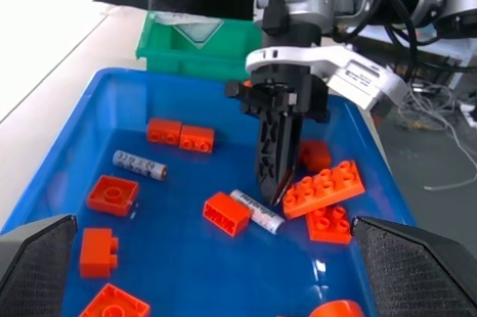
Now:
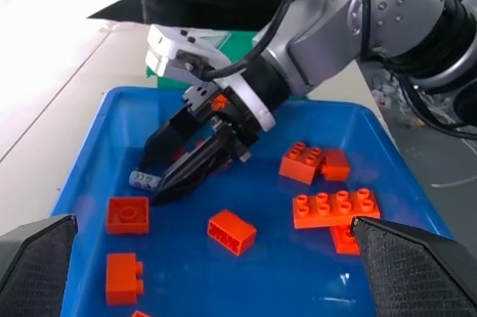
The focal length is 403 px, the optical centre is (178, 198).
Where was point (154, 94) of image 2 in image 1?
[143, 77]
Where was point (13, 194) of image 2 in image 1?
out of view
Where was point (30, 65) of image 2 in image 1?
[24, 44]
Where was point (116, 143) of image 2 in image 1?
[102, 123]
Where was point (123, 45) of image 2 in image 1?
[117, 29]
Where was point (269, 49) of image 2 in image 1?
moved
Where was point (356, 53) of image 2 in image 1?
moved
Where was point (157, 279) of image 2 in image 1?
[131, 255]
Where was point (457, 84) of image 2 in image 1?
moved
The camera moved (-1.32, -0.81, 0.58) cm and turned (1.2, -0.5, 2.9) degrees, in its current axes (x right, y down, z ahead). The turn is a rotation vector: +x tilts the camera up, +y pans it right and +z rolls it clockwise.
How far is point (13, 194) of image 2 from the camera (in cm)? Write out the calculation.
Match in image 1: out of view, so can't triangulate
Depth ~ 33.3 cm
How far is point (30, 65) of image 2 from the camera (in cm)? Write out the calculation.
Match in image 1: (24, 44)
Lens distortion: small
Corrected for the turn = (24, 44) rotated by (-1.2, 0.5, -2.9) degrees = (22, 62)
Disparity in x = 22 - 30 = -8 px, too small to triangulate
Depth ~ 53.5 cm
